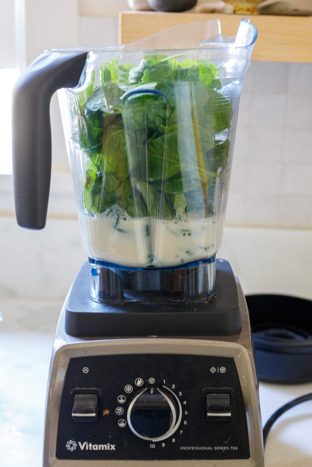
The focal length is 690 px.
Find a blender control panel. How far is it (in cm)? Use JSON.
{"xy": [151, 408], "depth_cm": 61.6}
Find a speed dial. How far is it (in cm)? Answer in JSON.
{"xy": [154, 413], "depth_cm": 61.5}
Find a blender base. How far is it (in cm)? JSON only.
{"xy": [155, 312], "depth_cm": 64.3}
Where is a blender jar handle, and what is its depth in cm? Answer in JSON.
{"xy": [38, 130], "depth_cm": 60.3}
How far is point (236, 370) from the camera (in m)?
0.625
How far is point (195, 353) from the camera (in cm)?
62.7
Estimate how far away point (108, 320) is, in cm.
64.3
